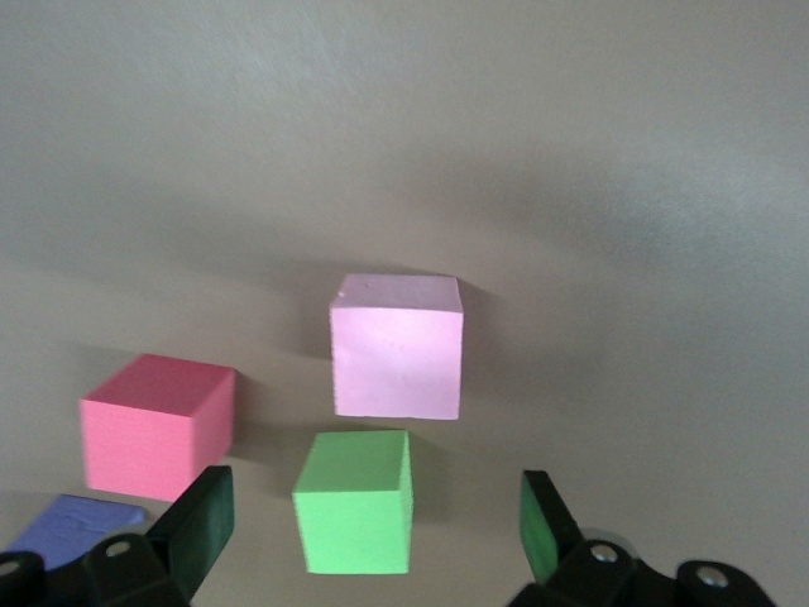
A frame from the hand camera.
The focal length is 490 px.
How far are the fingers' ends from the purple block at (73, 524)?
A) 80 millimetres
B) 154 millimetres
C) 568 millimetres
D) 296 millimetres
Answer: D) 296 millimetres
Horizontally speaking, is the green block at (352, 496) right of the tool tip?
A) No
B) Yes
Answer: A) No
Looking down the gripper's axis, how far ahead of the tips is the green block at (352, 496)?
A) 62 millimetres
B) 105 millimetres
Answer: B) 105 millimetres
On which side, left or right, of the fingers is the pink block at (158, 423)?
A) left
B) right
Answer: A) left
in my own camera frame should I move up or down so I'm pointing straight at the green block at (352, 496)
A) up
B) down
Answer: B) down
